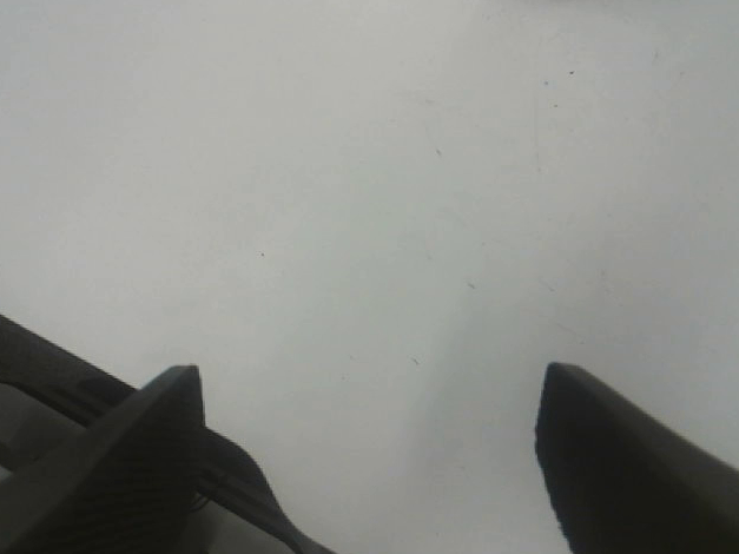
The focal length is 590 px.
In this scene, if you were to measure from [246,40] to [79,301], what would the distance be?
0.189 metres

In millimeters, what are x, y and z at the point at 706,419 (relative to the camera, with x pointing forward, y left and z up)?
(329, -185, -78)

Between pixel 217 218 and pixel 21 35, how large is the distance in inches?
6.95

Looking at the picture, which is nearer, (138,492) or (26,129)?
(138,492)

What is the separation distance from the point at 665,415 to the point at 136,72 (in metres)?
0.372

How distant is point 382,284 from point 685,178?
187mm

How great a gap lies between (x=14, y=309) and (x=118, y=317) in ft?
0.208

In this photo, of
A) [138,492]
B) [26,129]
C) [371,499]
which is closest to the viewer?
[138,492]

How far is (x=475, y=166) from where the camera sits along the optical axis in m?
0.351

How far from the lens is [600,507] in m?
0.097

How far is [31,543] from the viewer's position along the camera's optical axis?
6.3cm

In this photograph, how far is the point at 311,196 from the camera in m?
0.353

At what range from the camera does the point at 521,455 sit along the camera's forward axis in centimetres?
33.1

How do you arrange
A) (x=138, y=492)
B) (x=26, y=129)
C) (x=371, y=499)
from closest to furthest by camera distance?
(x=138, y=492)
(x=371, y=499)
(x=26, y=129)

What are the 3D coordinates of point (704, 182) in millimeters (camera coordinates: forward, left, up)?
(344, -195, 55)

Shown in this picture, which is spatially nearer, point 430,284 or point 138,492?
point 138,492

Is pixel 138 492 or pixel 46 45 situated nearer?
pixel 138 492

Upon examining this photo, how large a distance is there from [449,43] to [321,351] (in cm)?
20.4

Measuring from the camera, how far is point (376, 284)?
13.61 inches

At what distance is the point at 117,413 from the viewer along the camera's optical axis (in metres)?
0.096

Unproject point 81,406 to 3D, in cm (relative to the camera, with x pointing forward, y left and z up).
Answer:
(34.5, 16.6, -7.4)

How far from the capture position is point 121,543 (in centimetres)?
8.7

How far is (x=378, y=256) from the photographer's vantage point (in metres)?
0.347
